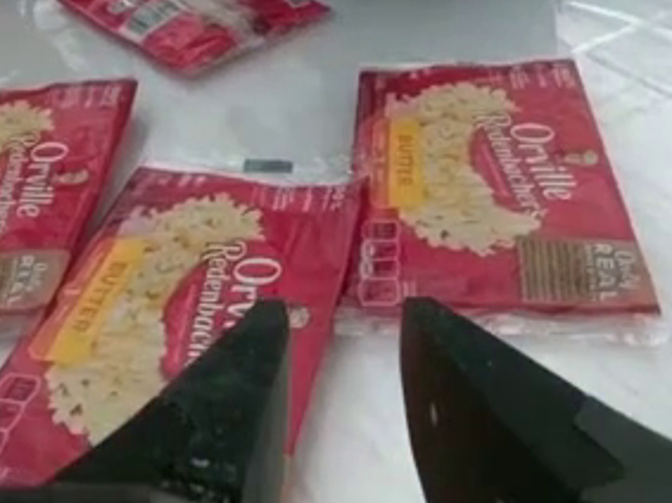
Is the surface at (112, 257) more distant from the camera than 17 centimetres?
Yes.
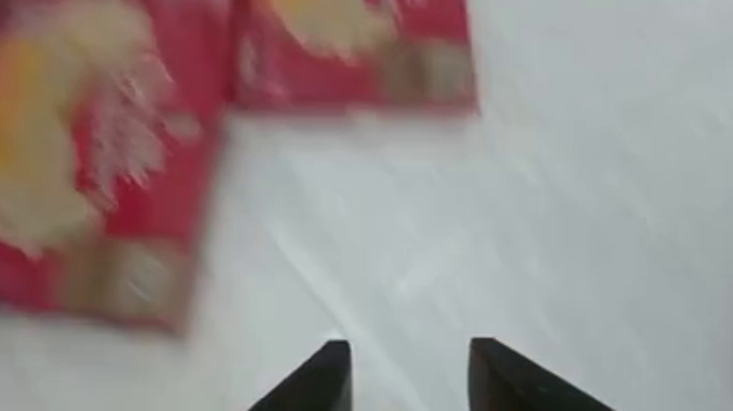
Is the surface at (679, 393) more distant from the camera than 51 centimetres?
No.
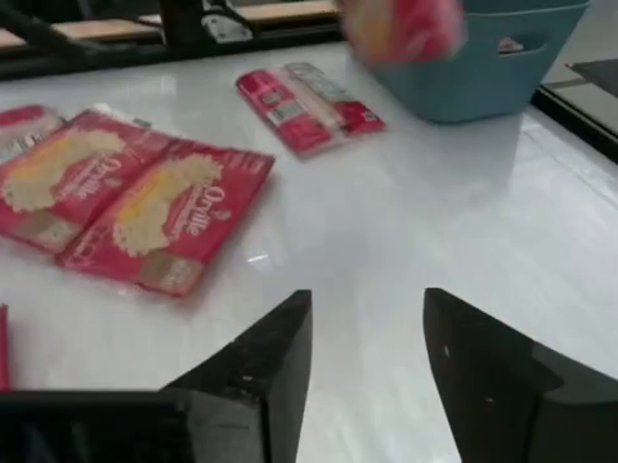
Is the surface at (507, 120) more distant from the camera than 20 centimetres?
Yes.
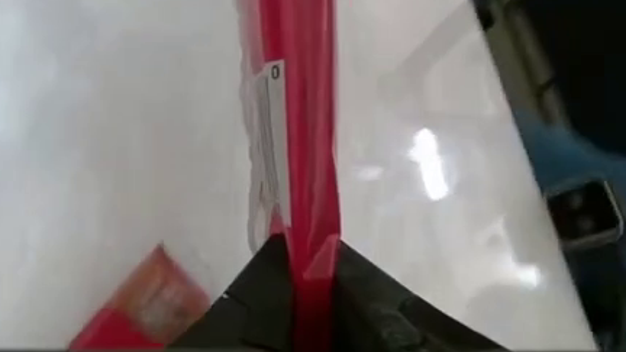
Is the surface at (560, 290) more distant from the camera than 10 centimetres?
Yes.
